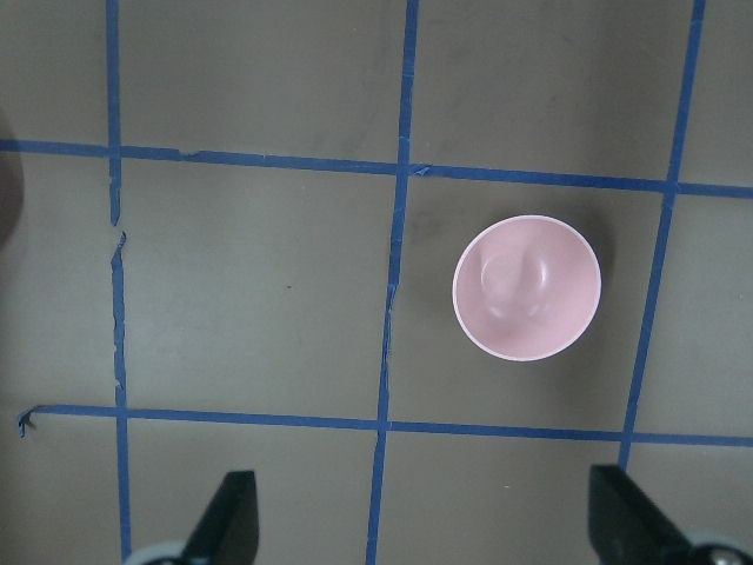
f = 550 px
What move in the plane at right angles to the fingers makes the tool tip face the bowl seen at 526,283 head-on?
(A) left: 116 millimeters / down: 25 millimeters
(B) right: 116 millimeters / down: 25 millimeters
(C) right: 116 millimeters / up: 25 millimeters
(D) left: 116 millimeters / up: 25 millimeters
C
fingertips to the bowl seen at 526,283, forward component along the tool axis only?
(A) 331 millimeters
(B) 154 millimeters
A
